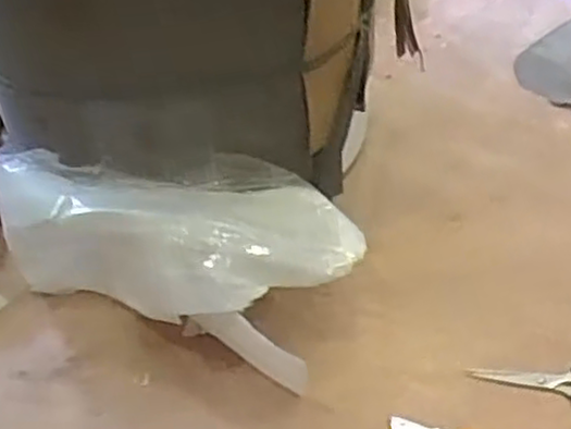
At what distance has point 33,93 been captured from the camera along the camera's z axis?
2.204ft

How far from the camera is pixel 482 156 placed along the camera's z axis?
82.2cm

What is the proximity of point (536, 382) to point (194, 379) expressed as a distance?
0.921 feet

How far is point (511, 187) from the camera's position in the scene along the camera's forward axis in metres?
0.794

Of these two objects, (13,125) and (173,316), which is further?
(13,125)

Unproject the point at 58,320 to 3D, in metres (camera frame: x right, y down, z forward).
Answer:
(-0.202, 0.094, 0.704)

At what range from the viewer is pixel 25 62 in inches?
25.58

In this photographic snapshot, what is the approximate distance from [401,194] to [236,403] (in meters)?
0.273

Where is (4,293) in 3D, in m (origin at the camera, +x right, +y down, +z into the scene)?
(-0.251, 0.071, 0.711)

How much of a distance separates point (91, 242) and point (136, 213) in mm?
43

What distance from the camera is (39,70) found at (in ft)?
2.129

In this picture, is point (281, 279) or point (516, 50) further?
point (516, 50)

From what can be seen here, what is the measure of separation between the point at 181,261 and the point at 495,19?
1.930ft

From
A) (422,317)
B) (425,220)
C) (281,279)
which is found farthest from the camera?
(425,220)

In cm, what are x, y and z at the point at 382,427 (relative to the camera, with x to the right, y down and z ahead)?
(7.6, 16.6, 61.4)

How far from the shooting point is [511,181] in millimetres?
801

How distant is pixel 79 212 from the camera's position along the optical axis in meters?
0.632

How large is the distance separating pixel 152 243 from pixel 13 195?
5.02 inches

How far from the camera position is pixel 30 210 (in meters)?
0.643

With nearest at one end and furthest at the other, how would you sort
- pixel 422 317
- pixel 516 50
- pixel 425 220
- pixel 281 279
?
1. pixel 281 279
2. pixel 422 317
3. pixel 425 220
4. pixel 516 50

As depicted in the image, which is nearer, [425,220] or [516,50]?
[425,220]

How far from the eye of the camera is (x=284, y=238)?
64.2 centimetres

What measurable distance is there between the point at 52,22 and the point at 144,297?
225 mm
